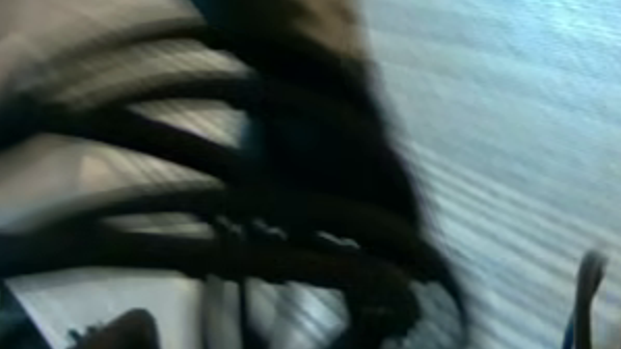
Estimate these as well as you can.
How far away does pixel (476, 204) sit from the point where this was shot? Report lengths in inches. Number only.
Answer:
10.2
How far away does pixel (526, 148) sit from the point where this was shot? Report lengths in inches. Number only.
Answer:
9.5
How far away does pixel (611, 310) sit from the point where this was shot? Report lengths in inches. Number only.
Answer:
8.6
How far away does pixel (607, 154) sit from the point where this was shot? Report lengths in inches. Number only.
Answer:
8.5
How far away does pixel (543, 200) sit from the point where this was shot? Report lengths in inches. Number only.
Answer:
9.3
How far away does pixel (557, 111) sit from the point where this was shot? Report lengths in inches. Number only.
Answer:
9.0
